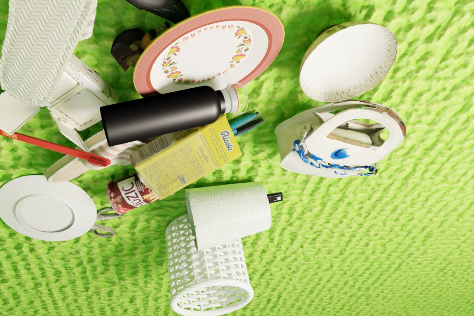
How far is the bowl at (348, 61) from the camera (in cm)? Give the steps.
Edges: (301, 62), (394, 61)
True size across the view: about 14.3 cm
Apparent size = sqrt((394 - 301)^2 + (62 - 61)^2) = 93 px
Focal length: about 420 px
Depth = focal length * true size / apparent size = 420 * 14.3 / 93 = 64.6 cm
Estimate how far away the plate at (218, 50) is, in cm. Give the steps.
Edges: (135, 66), (284, 39)
True size across the view: about 22.3 cm
Apparent size = sqrt((284 - 135)^2 + (66 - 39)^2) = 151 px
Depth = focal length * true size / apparent size = 420 * 22.3 / 151 = 62.0 cm
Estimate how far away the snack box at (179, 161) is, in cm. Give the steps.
Edges: (139, 179), (231, 128)
True size across the view: about 18.5 cm
Apparent size = sqrt((231 - 139)^2 + (179 - 128)^2) = 105 px
Depth = focal length * true size / apparent size = 420 * 18.5 / 105 = 74.0 cm
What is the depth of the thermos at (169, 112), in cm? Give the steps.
Edges: (103, 127), (238, 97)
True size across the view: about 21.4 cm
Apparent size = sqrt((238 - 103)^2 + (127 - 97)^2) = 138 px
Depth = focal length * true size / apparent size = 420 * 21.4 / 138 = 65.1 cm
